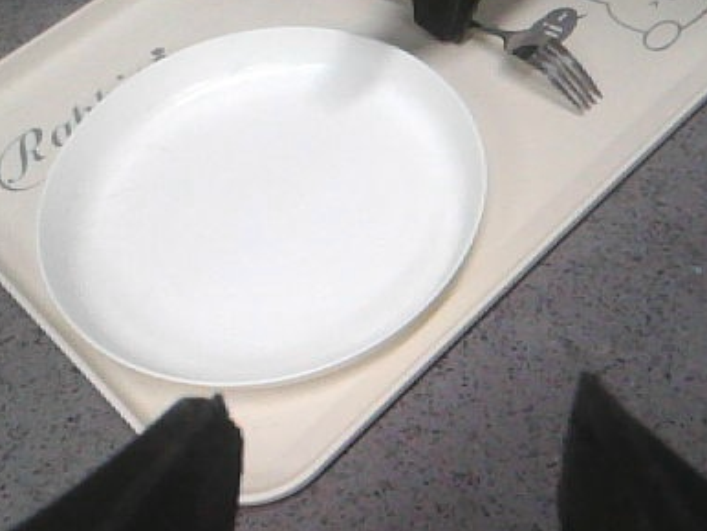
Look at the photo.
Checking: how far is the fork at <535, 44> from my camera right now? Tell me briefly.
The depth of the fork at <535, 44> is 40.2 centimeters.
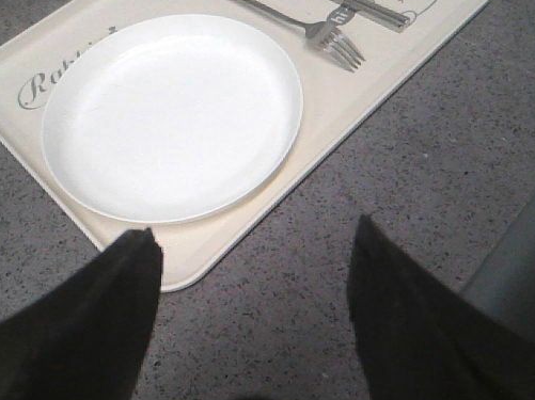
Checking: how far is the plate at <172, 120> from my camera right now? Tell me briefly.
The depth of the plate at <172, 120> is 38.0 centimeters.
